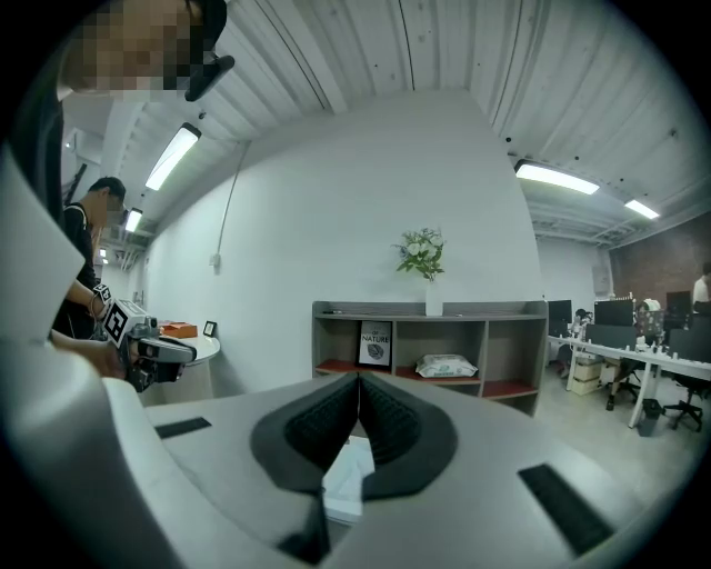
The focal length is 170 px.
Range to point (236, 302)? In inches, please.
37.9 in
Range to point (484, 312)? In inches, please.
22.5 in
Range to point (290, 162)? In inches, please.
38.4 in
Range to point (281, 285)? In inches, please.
34.0 in
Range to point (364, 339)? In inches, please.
26.8 in
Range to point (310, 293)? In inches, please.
31.8 in
